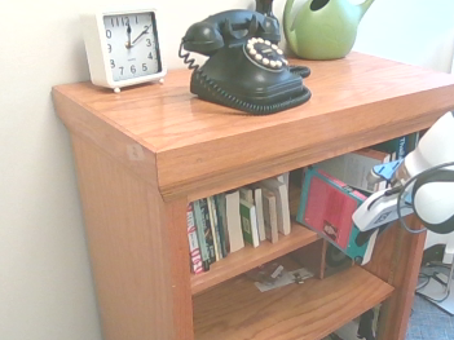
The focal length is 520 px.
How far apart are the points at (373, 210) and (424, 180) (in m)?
0.140
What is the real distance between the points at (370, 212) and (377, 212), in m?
0.013
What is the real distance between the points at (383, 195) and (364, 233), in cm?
16.2
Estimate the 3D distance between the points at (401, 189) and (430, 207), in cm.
14.5
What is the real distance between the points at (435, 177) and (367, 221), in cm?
17.6
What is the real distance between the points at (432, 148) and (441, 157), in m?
0.021
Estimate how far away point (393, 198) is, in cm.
91.7
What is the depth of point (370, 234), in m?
1.017
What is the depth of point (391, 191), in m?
0.898
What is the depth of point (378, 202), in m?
0.895
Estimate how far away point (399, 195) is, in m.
0.921
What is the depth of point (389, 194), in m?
0.894
